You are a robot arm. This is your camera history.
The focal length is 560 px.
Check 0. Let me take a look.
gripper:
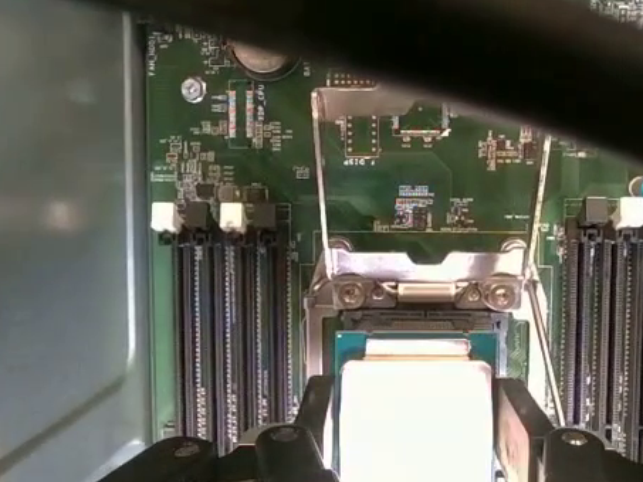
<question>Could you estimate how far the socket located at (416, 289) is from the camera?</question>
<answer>17.0 cm.</answer>
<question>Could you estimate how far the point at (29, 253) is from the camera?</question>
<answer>13.6 cm.</answer>
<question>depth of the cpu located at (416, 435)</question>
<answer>14.7 cm.</answer>
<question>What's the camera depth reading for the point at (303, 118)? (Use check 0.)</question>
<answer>17.7 cm.</answer>
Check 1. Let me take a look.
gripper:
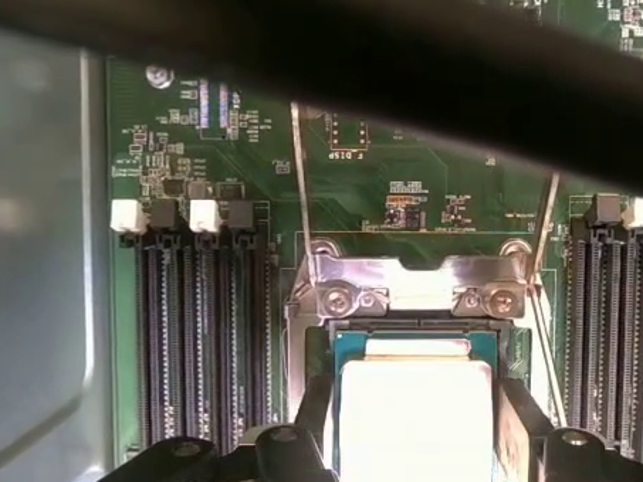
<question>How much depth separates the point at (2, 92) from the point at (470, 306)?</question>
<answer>2.8 cm.</answer>
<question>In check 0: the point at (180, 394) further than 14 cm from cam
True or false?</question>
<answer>True.</answer>
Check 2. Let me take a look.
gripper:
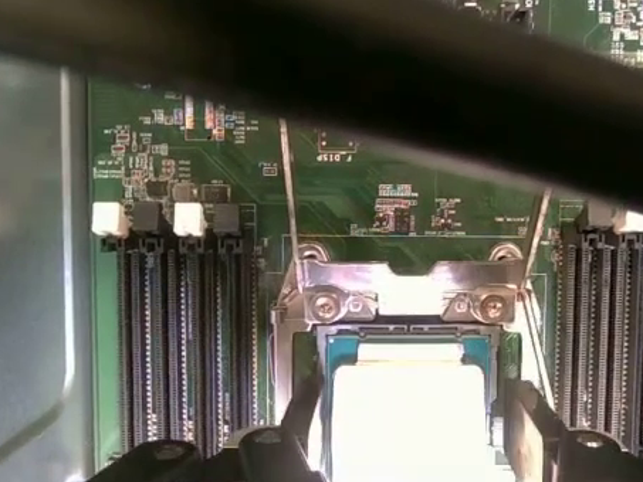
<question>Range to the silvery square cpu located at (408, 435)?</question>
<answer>15.5 cm.</answer>
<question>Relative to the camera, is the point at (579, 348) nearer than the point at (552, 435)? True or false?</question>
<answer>False.</answer>
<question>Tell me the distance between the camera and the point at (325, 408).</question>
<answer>15.7 cm.</answer>
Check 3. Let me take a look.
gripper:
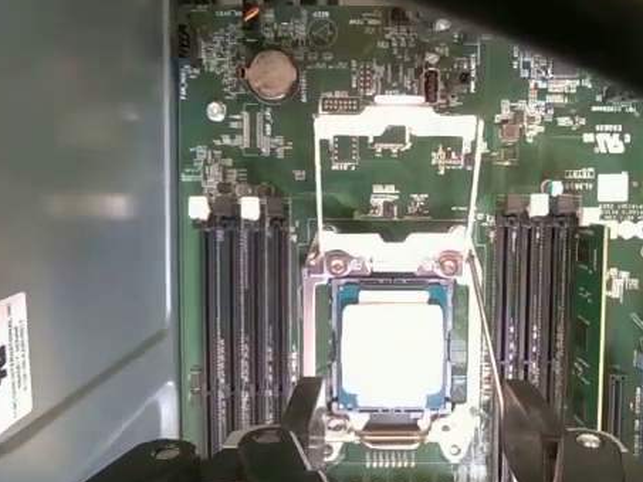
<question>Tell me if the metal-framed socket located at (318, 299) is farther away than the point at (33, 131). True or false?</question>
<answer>True.</answer>
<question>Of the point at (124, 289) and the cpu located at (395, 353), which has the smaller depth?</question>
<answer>The point at (124, 289).</answer>
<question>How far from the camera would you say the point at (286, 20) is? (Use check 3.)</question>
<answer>23.1 cm.</answer>
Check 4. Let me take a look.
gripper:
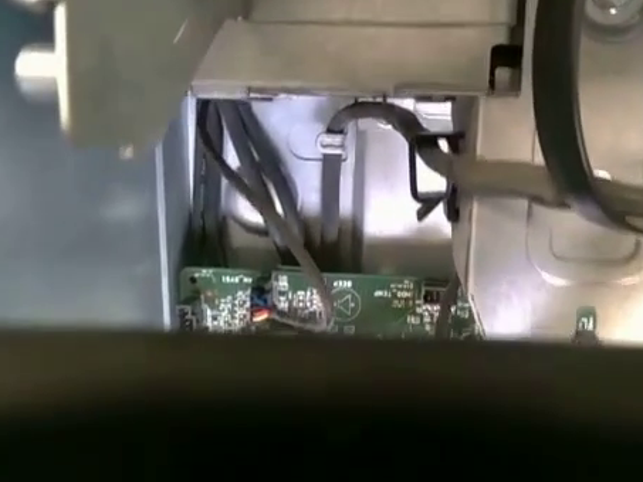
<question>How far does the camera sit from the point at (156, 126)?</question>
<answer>7.1 cm.</answer>
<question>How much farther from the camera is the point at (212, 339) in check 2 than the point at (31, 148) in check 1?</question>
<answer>2.3 cm.</answer>
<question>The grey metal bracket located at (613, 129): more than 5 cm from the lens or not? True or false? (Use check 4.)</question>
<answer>True.</answer>
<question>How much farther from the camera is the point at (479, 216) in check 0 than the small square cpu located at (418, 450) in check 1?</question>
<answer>2.5 cm.</answer>
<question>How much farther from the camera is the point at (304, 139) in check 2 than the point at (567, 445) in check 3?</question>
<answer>5.5 cm.</answer>
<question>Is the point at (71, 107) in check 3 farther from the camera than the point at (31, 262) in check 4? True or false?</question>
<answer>False.</answer>
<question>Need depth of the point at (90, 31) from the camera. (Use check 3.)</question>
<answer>16.6 cm.</answer>
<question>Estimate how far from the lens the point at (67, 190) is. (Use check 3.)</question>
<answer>15.8 cm.</answer>
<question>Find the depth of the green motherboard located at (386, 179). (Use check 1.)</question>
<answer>15.8 cm.</answer>
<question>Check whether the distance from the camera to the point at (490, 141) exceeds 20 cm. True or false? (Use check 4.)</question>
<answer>False.</answer>
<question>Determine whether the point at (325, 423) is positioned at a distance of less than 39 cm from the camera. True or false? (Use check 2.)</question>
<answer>True.</answer>
